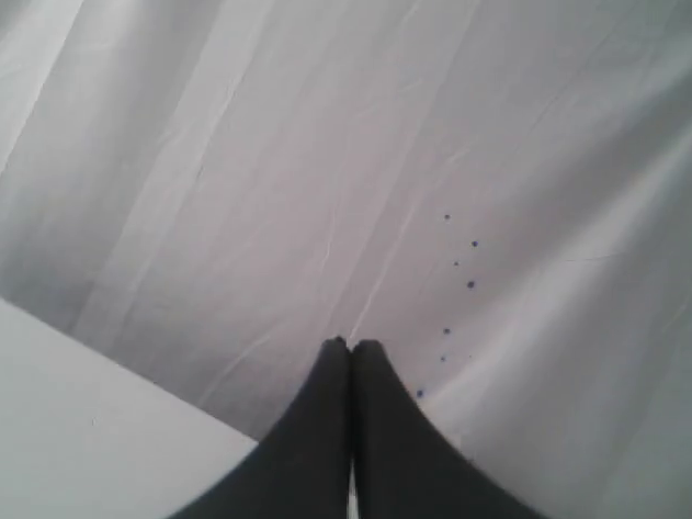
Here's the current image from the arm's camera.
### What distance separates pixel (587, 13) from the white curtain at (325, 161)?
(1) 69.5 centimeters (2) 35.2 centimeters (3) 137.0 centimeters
(2) 35.2 centimeters

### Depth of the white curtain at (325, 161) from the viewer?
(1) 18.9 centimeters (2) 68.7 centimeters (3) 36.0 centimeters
(2) 68.7 centimeters

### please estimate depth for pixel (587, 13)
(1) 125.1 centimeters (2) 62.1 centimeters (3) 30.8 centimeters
(2) 62.1 centimeters

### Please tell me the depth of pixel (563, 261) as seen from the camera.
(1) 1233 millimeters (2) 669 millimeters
(2) 669 millimeters

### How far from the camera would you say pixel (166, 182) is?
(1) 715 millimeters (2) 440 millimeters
(1) 715 millimeters

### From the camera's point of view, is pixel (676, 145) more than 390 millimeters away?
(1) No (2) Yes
(2) Yes

